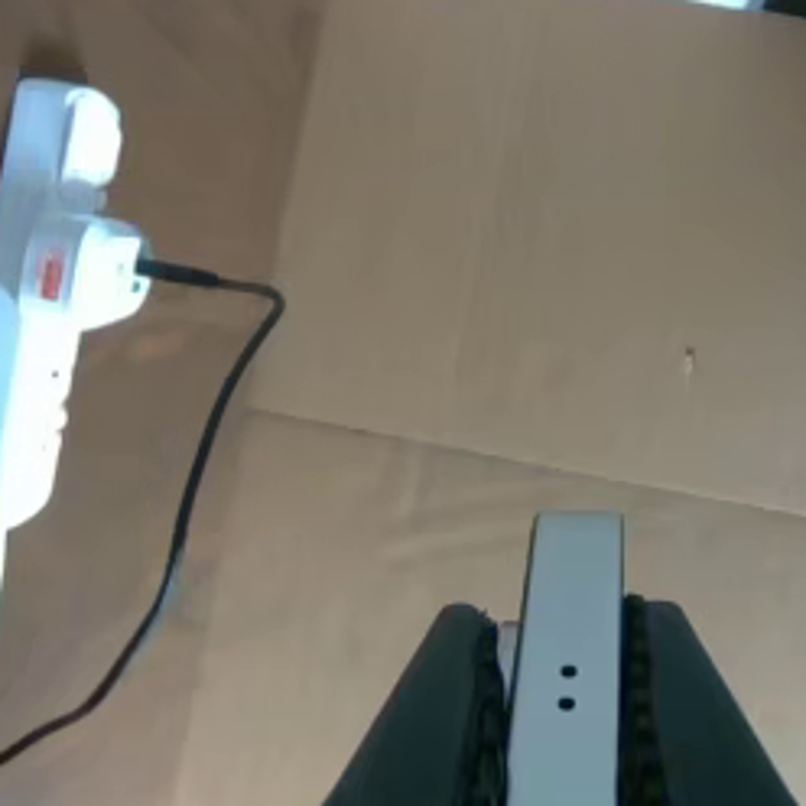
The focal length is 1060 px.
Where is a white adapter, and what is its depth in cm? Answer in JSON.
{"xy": [60, 284], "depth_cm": 45.6}
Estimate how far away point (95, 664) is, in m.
0.689
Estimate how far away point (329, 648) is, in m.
0.896
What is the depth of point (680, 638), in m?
0.084
